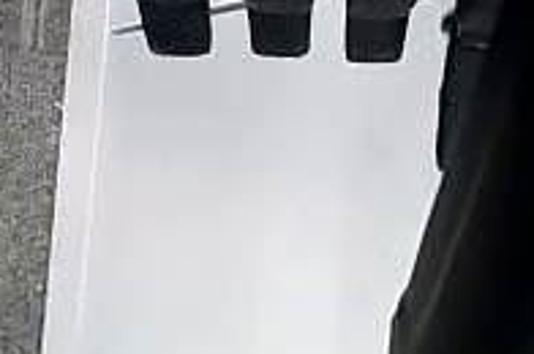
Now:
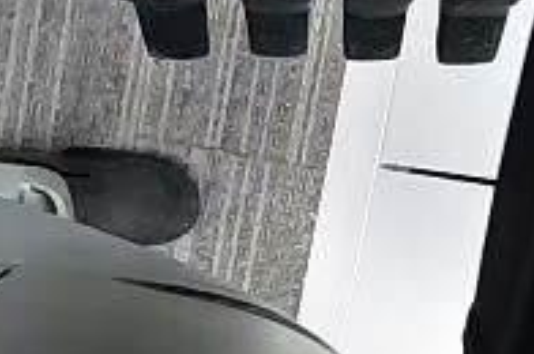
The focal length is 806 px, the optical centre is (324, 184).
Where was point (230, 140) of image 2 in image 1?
out of view
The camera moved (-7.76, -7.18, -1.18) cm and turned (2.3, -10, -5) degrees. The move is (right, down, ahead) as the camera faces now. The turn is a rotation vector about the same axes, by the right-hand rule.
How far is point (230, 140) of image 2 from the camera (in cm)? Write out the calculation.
Match in image 1: out of view, so can't triangulate
Depth ≈ 61.1 cm
